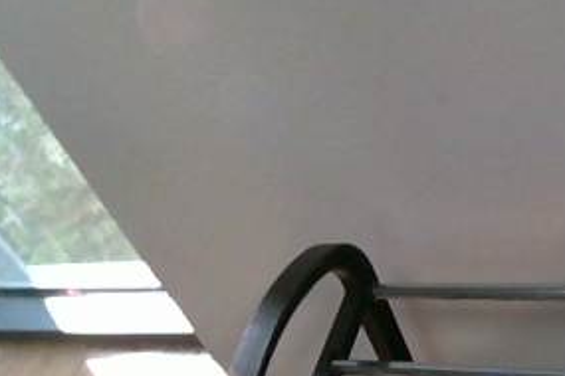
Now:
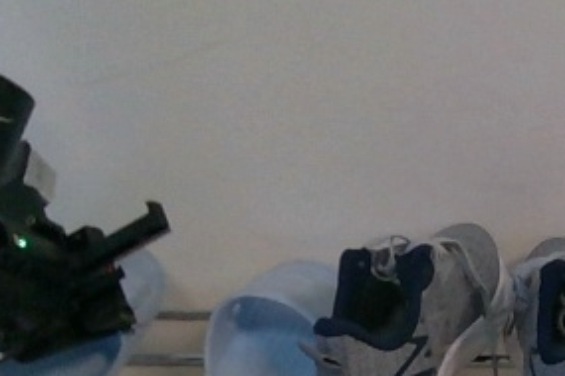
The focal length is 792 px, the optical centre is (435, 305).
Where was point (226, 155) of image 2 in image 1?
out of view
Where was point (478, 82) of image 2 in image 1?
out of view
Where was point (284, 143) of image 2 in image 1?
out of view
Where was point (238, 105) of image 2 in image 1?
out of view
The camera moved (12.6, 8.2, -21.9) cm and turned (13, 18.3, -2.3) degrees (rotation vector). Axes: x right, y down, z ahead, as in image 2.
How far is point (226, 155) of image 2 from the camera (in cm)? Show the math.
Same point in image 1: out of view, so can't triangulate
Depth: about 60.2 cm
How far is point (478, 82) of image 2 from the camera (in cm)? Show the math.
Same point in image 1: out of view, so can't triangulate
Depth: about 56.1 cm
